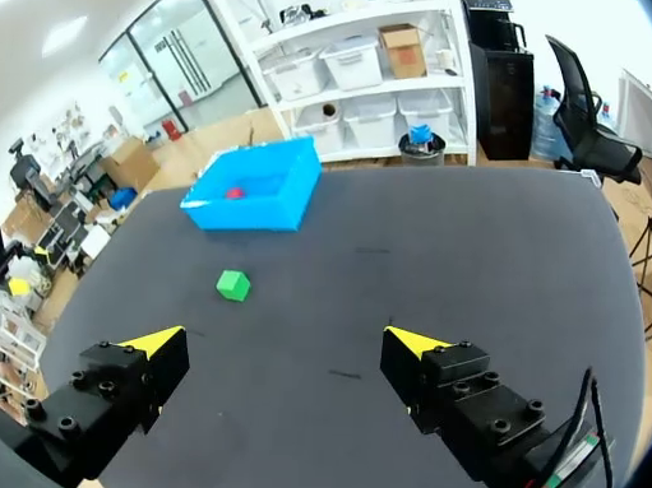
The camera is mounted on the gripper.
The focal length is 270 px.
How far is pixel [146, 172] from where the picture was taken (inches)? The depth is 112.5 in.
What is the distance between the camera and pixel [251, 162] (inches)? Maybe 20.7 in.
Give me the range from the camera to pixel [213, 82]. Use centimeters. 307.2 cm from the camera.
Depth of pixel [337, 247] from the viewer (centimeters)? About 36.7 cm from the camera.
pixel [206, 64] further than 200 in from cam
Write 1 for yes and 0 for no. 0
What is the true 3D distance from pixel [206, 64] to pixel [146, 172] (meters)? I'd say 1.731 m.
